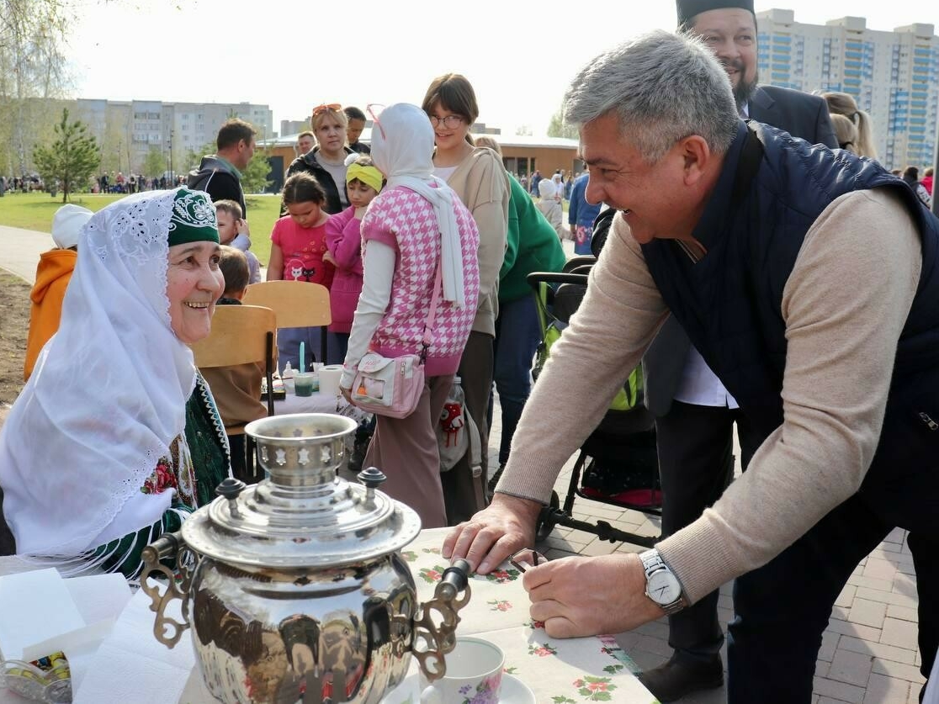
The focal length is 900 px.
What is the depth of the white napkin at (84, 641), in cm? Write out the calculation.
Opposite edges: (132, 588), (72, 690)
Actual span ≈ 18.7 cm
Apparent span = √((132 − 72)² + (690 − 588)²) = 118 px
Distance = focal length × actual span / apparent span = 900 × 18.7 / 118 = 142.6 cm
